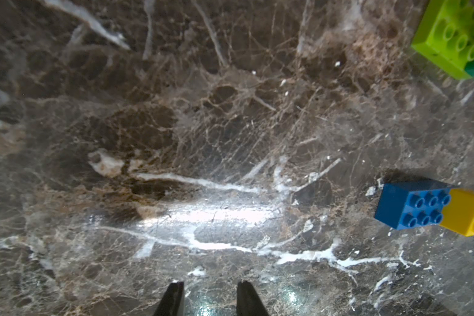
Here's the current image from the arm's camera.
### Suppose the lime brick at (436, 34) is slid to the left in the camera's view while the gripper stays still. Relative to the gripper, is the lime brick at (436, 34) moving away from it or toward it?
toward it

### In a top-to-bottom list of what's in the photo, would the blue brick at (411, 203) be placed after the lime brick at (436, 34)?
yes

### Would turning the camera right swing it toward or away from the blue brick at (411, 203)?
toward

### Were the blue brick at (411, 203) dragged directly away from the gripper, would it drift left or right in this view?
right

